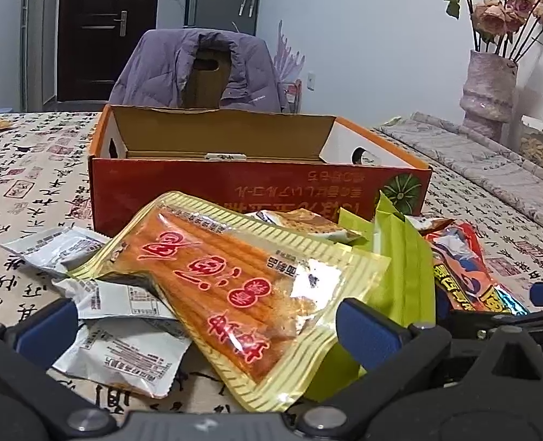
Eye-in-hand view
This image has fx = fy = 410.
Check if point x=526, y=409 is closer to camera than point x=97, y=342. Reply YES or NO.
=> YES
How far off is point x=473, y=61 from point x=526, y=409? (Unit: cm) Roughly is fine.
=> 97
I want to know how far point x=32, y=214 is from the camera. (Unit: cm) Roughly is fine.
=> 33
Tell me how far it is between point x=32, y=214 and point x=136, y=295. (Unit: cm) Roughly is fine.
=> 20
How far apart, point to point, are point x=97, y=342 and point x=161, y=166? (Unit: cm) Roughly is fine.
=> 16
How far does the camera sit from point x=130, y=70? (Unit: cm) Roughly is fine.
=> 125
